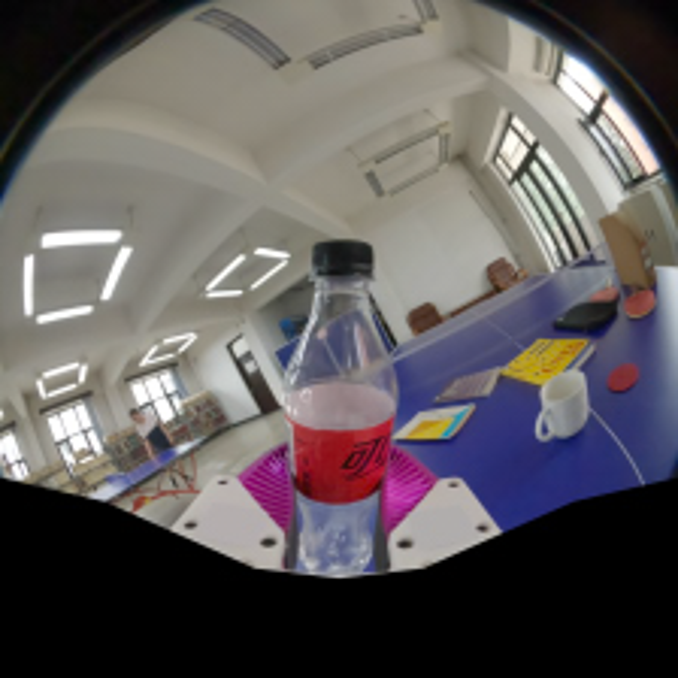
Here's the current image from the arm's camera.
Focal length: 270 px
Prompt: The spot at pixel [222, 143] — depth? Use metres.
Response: 2.018 m

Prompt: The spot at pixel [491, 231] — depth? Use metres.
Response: 5.297 m

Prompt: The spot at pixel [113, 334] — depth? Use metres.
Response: 3.475 m

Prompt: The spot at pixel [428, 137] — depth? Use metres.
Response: 3.041 m

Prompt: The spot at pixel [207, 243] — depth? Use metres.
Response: 3.074 m

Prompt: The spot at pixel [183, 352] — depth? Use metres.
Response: 9.235 m

